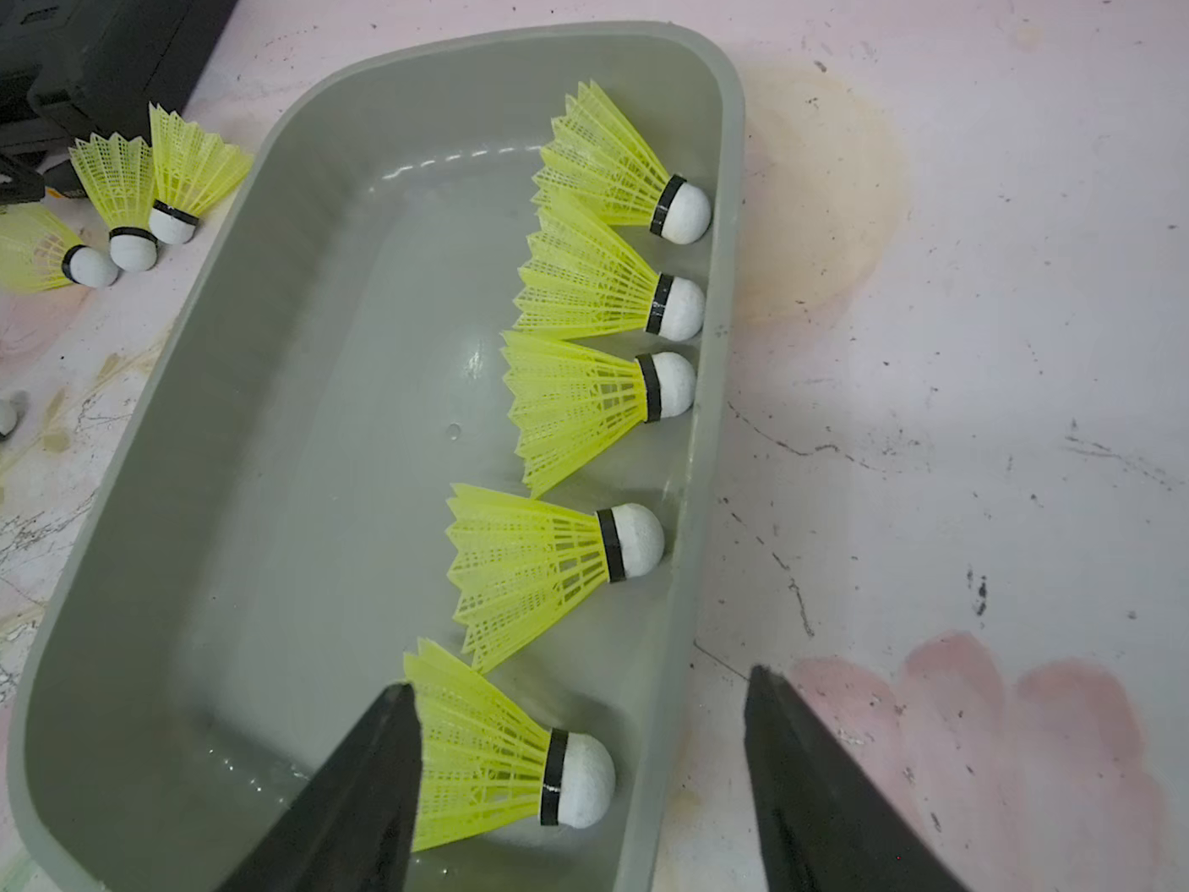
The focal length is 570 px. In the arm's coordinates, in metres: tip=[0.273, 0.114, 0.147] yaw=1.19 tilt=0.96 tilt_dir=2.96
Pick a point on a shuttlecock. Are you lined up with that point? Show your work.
Shuttlecock: pixel (509, 770)
Where the gripper would land if lowered straight down: (649, 705)
Offset right in the image ~ -0.053 m
Offset up in the image ~ -0.019 m
Image right, in the arm's axes = (cos(yaw), sin(yaw)) = (cos(1.19), sin(1.19)) = (0.372, 0.928)
Image up, in the arm's axes = (-sin(yaw), cos(yaw)) = (-0.928, 0.372)
Move = offset right * image right + offset up * image up = -0.053 * (0.372, 0.928) + (-0.019) * (-0.928, 0.372) = (-0.002, -0.056) m
Goal = tip + move = (0.273, 0.114) + (-0.002, -0.056) = (0.271, 0.058) m
Length of the move = sqrt((-0.002)**2 + (-0.056)**2) = 0.056 m
Lined up (within 0.02 m)? 0.056 >= 0.02, so no
